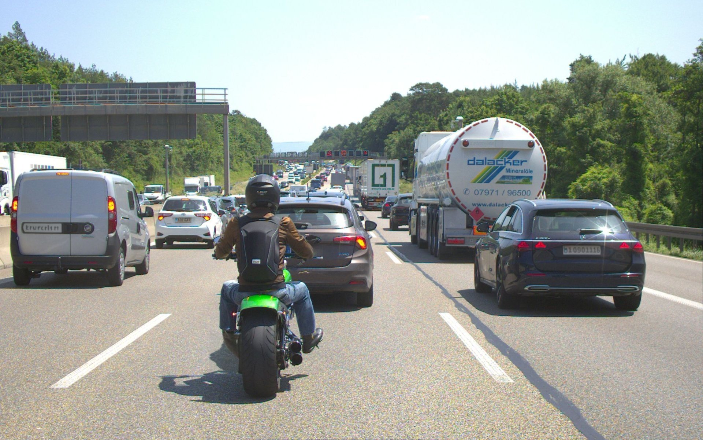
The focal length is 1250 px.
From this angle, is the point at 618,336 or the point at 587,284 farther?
the point at 587,284

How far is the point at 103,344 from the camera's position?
41.5 ft

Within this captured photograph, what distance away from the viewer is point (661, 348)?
1262cm

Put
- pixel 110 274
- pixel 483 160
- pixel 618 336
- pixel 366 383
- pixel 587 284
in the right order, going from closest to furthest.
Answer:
pixel 366 383
pixel 618 336
pixel 587 284
pixel 110 274
pixel 483 160

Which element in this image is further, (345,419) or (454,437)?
(345,419)

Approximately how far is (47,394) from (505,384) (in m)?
3.59

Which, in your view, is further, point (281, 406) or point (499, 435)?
point (281, 406)

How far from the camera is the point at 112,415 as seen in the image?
8.64 metres

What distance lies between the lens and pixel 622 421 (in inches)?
335

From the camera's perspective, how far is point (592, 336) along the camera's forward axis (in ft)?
45.1

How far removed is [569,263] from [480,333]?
2.17m

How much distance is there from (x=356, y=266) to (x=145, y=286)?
5.42 metres

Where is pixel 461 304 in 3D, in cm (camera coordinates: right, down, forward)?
(156, 123, 1745)

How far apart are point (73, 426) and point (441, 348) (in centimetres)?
499

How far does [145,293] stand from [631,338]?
8.15 m

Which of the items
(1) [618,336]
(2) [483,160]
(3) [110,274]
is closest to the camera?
(1) [618,336]

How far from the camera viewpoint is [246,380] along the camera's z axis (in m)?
9.05

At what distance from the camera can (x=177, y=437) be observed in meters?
7.86

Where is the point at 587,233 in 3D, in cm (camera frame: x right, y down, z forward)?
(295, 22, 1555)

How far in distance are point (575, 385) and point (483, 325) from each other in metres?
4.60

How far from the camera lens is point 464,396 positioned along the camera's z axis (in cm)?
950

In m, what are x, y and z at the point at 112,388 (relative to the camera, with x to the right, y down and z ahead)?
(-1.86, 1.34, 9.85)

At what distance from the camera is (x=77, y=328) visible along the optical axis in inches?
554
